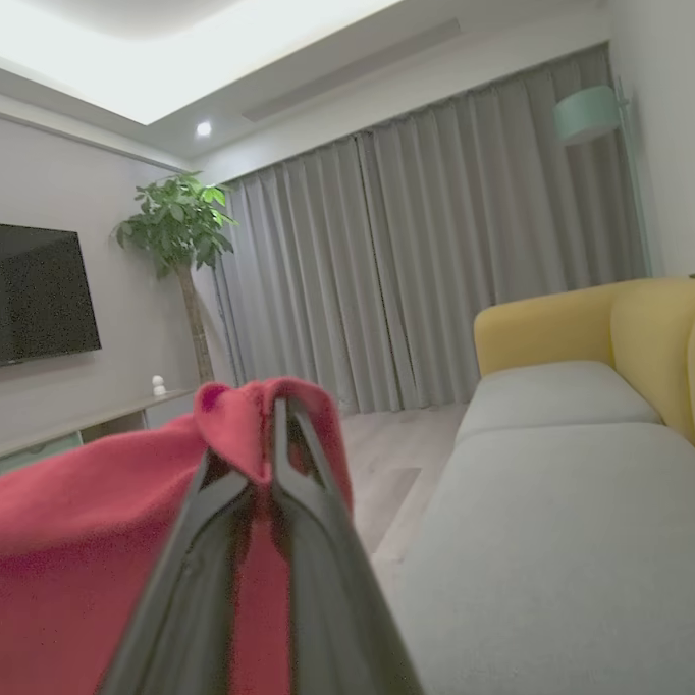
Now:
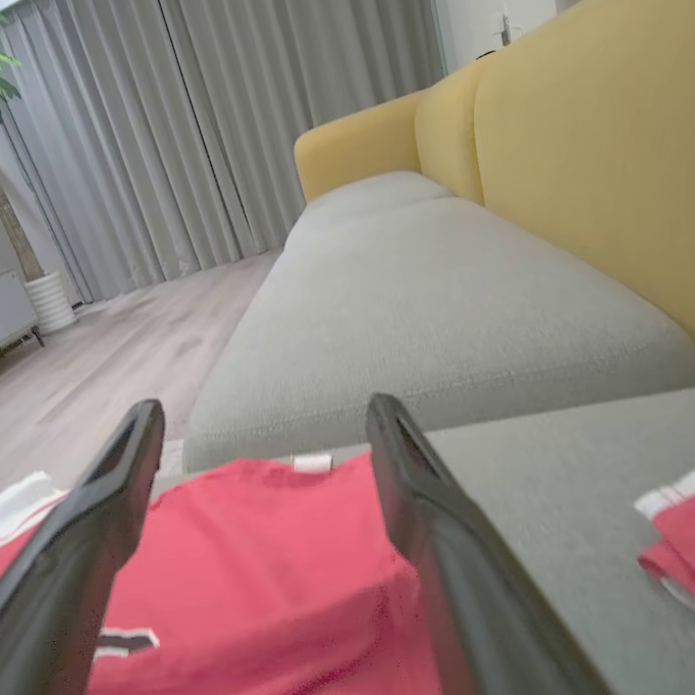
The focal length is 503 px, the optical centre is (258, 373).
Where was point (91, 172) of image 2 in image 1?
[275, 313]
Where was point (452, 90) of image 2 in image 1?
[662, 308]
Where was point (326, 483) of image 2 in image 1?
out of view
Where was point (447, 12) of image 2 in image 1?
[654, 210]
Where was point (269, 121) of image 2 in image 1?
[450, 289]
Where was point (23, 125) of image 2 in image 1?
[229, 270]
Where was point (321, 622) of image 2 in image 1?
out of view
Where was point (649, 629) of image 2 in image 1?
out of view
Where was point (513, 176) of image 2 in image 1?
out of view
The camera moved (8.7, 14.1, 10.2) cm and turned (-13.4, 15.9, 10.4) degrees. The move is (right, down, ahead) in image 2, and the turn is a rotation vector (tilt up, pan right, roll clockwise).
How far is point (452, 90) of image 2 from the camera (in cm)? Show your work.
Match in image 1: (662, 308)
Lens distortion: too large to triangulate
Depth by eye ≈ 152.0 cm
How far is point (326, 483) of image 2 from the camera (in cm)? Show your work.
Match in image 1: out of view, so can't triangulate
Depth by eye ≈ 34.0 cm
